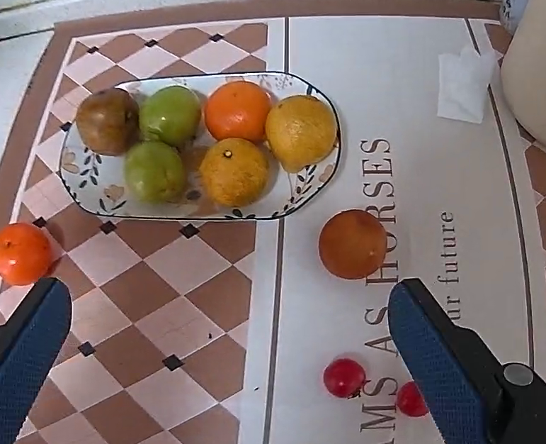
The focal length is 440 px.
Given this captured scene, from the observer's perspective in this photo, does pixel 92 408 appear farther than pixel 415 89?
No

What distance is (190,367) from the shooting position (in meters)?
0.350

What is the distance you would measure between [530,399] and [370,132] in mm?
366

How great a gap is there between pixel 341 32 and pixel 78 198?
34.0 cm

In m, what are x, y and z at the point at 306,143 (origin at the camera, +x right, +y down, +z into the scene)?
(0.028, -0.063, 0.352)

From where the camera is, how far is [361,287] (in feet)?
1.187

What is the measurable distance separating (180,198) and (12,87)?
321 millimetres

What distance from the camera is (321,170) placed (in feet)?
1.245

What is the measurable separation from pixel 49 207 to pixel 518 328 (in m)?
0.470

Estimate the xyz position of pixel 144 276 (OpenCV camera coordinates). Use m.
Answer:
(-0.115, 0.051, 0.382)

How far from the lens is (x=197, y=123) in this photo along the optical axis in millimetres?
397

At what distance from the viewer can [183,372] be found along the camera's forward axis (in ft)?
1.144

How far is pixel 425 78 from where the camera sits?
1.417 ft

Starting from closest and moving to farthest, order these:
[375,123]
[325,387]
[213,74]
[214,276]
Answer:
[325,387] → [214,276] → [375,123] → [213,74]

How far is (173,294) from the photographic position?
0.374 metres

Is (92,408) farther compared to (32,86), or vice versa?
(32,86)

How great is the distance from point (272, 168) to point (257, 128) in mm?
42

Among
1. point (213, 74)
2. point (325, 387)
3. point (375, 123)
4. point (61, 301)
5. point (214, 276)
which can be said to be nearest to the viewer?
point (61, 301)

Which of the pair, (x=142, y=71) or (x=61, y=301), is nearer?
(x=61, y=301)

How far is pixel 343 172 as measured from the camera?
40.2 cm

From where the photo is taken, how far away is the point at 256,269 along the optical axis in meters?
0.376

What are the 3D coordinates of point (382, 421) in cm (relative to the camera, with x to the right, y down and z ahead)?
(9.0, 16.2, 32.0)

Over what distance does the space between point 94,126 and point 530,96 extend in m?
0.422
